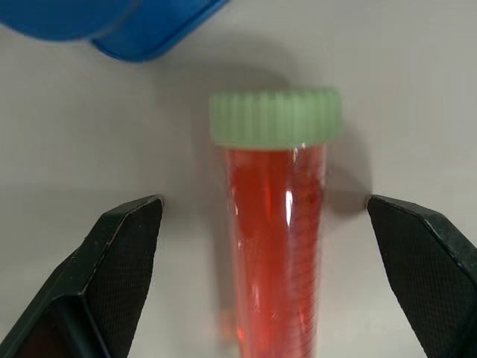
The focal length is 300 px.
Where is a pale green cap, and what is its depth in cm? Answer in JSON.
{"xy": [285, 119], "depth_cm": 7.3}
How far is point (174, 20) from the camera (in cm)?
8.3
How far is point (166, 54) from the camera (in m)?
0.087
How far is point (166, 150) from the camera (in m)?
0.097
